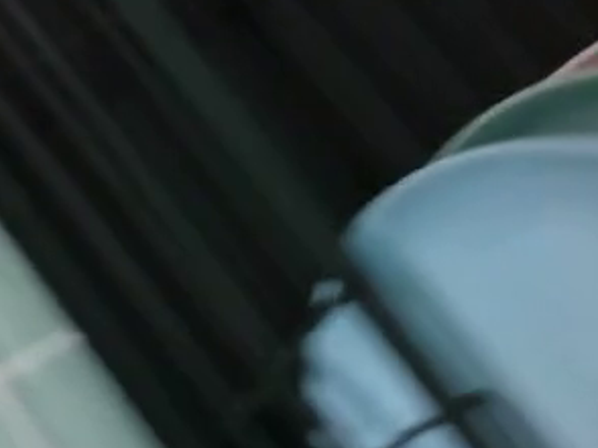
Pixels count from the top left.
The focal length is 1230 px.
What's the camera depth reading for pixel <232, 414>, in inches? -> 14.4 in
What's the camera depth reading for pixel <540, 442>, in inches? -> 11.7 in
What's the camera depth reading for pixel <21, 184>, in inches? -> 15.5 in
What's the camera depth reading for pixel <332, 245>, in inches? -> 11.0 in
What's the camera depth reading for pixel <133, 149>, in inches? -> 16.0 in
What's the camera depth reading for pixel <184, 216>, in inches? -> 15.7 in
How far into the scene is pixel <338, 66>, counting from the camera, in inches? -> 17.8 in
How much is the distance from pixel <540, 442> to pixel <338, 66>, in inches? -> 7.7 in
